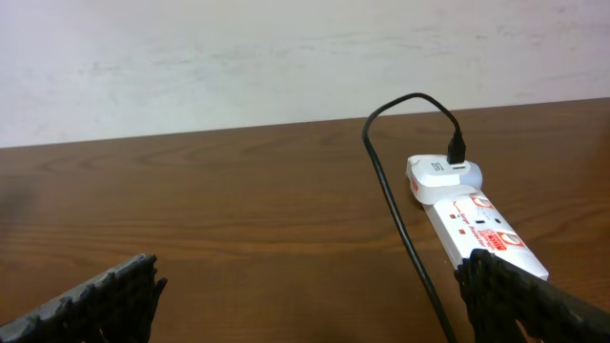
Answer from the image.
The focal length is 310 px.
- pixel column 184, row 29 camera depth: 53.1 centimetres.
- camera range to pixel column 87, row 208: 45.1 centimetres.
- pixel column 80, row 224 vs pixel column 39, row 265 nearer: Pixel column 39, row 265.
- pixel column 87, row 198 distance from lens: 47.2 centimetres.
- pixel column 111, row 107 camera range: 60.4 centimetres.
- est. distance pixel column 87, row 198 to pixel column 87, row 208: 2.8 centimetres.
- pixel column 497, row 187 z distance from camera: 38.6 centimetres.
